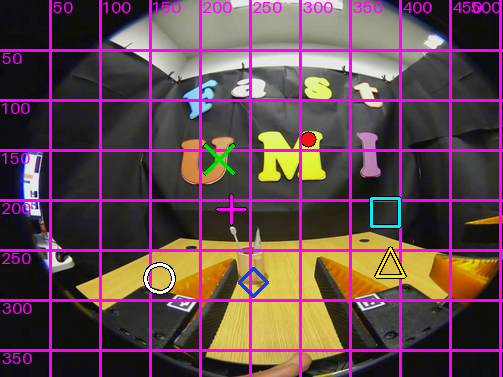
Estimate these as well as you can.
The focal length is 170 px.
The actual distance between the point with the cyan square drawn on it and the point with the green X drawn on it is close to 972 mm.
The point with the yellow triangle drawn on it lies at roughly 357 mm from the camera.
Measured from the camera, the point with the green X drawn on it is 843 mm away.
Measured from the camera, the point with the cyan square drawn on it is 703 mm away.
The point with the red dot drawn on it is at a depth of 813 mm.
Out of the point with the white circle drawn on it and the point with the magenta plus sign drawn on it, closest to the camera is the point with the white circle drawn on it.
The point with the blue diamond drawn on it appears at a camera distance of 383 mm.
